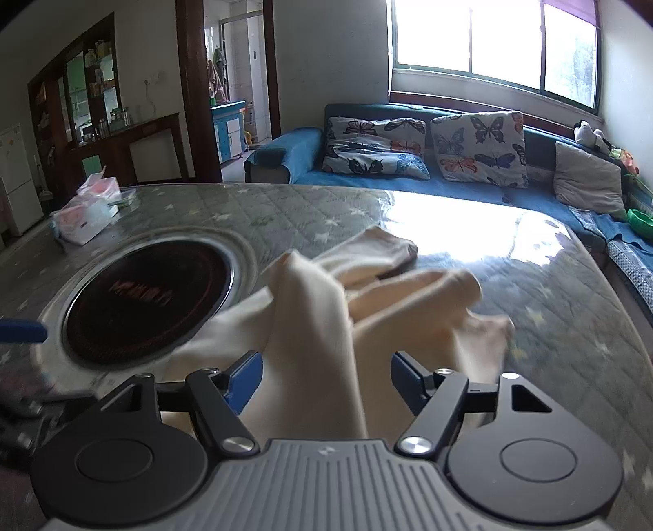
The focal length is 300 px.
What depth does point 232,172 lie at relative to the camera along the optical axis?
294.6 cm

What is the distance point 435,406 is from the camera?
0.231 ft

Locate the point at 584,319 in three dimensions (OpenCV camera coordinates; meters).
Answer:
(0.280, 0.040, 0.239)

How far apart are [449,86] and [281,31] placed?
141.6 cm

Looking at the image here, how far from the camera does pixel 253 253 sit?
14.07 inches

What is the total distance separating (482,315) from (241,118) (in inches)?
150.97

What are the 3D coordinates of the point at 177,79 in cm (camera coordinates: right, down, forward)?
(-126.8, -172.9, 190.0)

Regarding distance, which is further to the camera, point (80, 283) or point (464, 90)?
point (464, 90)

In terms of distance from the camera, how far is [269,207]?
0.462 metres

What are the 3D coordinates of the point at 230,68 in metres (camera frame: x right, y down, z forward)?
(-1.392, -3.106, 3.411)

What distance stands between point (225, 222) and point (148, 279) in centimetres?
15.0

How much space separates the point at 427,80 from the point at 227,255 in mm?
2530

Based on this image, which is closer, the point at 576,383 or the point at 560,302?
the point at 576,383

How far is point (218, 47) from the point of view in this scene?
115.97 inches

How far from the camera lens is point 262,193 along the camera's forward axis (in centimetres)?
51.2

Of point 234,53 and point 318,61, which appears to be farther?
point 234,53

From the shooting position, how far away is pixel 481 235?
378mm

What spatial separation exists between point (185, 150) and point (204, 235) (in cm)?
248.6

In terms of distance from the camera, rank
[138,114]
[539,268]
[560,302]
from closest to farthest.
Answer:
[560,302]
[539,268]
[138,114]

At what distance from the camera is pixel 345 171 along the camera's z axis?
5.092 ft

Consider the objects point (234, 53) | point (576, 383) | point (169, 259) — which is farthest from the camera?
point (234, 53)

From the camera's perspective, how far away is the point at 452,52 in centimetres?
187.4

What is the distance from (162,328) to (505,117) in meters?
1.953
